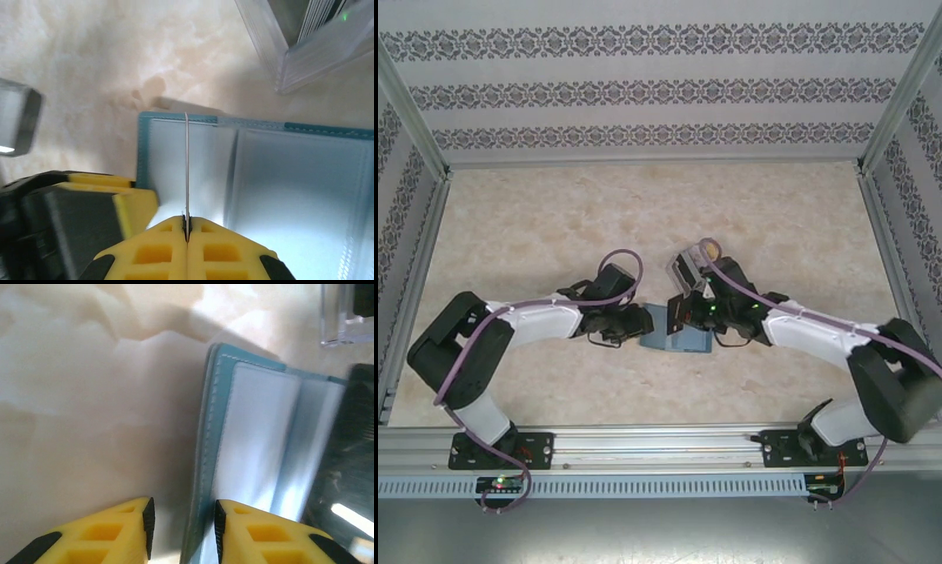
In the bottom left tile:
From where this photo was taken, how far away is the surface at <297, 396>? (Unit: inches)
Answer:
~4.9in
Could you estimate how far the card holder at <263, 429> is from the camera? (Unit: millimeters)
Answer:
~109mm
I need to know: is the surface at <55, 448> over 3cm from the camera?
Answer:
Yes
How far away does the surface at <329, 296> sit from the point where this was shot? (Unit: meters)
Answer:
~0.120m
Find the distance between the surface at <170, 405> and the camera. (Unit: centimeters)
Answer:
~8.8cm
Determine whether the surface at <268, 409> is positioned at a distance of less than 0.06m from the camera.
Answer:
No
